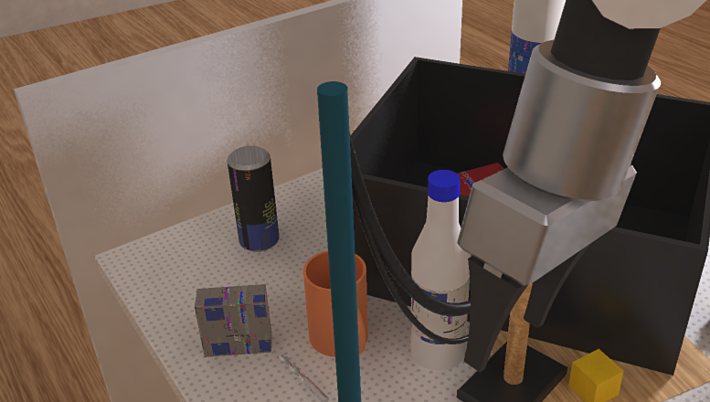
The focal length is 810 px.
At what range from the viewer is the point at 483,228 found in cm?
48.0

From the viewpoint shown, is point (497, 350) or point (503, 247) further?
point (497, 350)

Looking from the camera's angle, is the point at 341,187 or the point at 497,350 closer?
the point at 341,187

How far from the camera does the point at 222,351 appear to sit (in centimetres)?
90.4

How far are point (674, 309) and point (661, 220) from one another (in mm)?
285

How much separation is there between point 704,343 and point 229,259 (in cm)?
57.2

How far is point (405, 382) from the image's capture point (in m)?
0.869

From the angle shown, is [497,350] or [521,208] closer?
[521,208]

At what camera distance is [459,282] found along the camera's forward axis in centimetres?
81.3

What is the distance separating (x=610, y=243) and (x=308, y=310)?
324 millimetres

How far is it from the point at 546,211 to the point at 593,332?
1.514 feet

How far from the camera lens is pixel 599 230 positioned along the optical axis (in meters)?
0.527

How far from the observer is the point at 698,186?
3.362 ft

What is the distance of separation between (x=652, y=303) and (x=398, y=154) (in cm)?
41.8

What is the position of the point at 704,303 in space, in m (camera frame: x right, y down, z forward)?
(0.408, 0.120, 0.950)

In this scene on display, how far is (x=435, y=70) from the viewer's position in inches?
43.67

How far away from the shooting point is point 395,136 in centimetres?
108.7

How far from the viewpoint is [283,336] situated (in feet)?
3.051

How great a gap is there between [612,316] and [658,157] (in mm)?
293

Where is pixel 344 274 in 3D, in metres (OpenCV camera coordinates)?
(-0.007, 0.047, 0.518)

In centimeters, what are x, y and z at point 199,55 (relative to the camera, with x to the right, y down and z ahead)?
(-22.9, -21.5, 119.8)
